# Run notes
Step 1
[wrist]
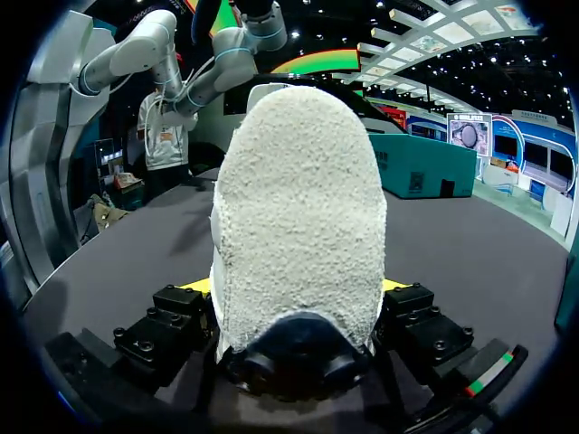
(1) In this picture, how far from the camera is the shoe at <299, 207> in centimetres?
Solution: 6.0cm.
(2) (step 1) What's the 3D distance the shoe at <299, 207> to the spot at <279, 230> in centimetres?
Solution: 0.9cm.
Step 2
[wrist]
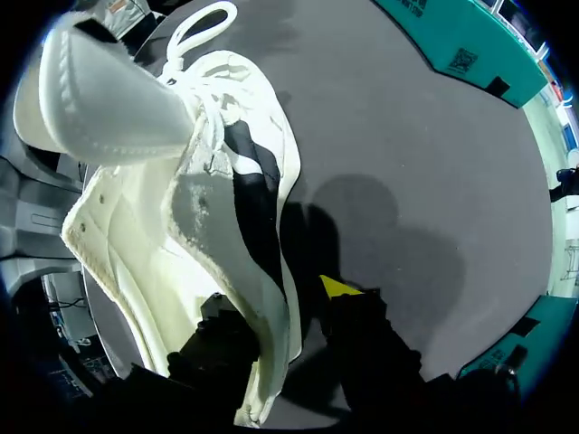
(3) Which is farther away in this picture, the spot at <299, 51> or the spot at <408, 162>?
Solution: The spot at <299, 51>.
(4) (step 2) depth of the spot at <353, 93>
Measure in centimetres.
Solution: 16.1cm.
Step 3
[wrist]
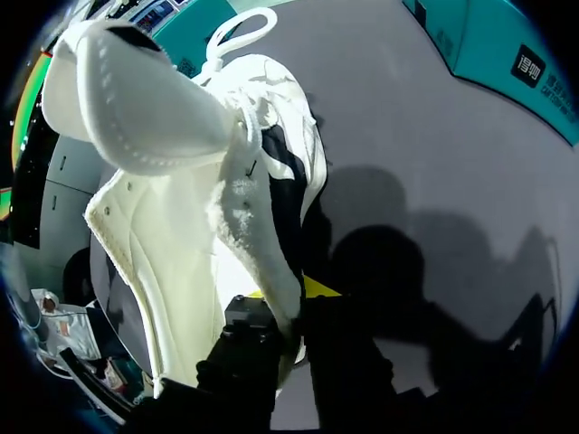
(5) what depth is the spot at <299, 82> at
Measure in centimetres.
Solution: 18.6cm.
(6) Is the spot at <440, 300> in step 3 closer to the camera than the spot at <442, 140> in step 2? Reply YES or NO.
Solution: YES.
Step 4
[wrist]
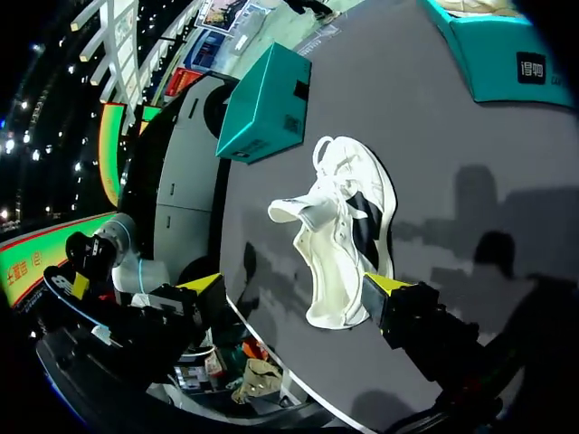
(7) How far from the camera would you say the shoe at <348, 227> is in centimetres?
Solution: 21.2cm.
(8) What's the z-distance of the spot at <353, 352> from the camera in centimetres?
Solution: 26.5cm.
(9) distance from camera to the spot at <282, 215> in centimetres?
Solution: 21.3cm.
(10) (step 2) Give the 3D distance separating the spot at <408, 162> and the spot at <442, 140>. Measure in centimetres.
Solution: 5.9cm.
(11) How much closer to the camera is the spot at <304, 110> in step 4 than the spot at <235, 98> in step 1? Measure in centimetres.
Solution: 178.4cm.
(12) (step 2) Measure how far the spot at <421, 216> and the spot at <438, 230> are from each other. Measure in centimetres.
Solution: 2.3cm.
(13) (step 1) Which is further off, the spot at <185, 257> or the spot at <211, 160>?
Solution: The spot at <211, 160>.
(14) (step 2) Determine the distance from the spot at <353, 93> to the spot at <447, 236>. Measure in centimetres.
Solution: 16.5cm.
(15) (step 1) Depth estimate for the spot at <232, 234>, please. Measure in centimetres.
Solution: 6.2cm.
